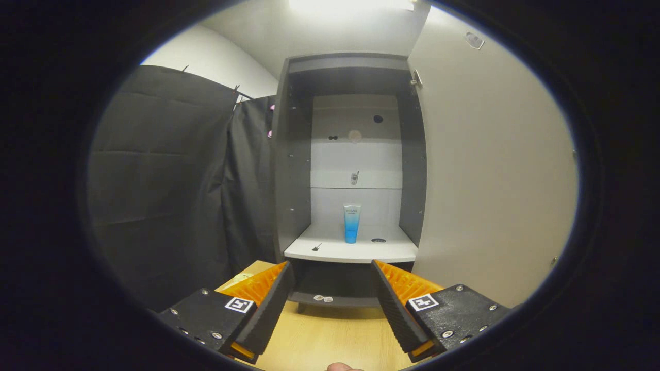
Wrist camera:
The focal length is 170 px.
the tube seen at (352, 222) camera range:
46 cm
the cabinet seen at (292, 170) to the tube seen at (352, 222) dist:
23 cm
camera-nearest of the cabinet seen at (292, 170) and the point at (212, 236):
the cabinet seen at (292, 170)
lens-to-point at (281, 111) distance:
36 cm
the point at (248, 108) depth:
95 cm
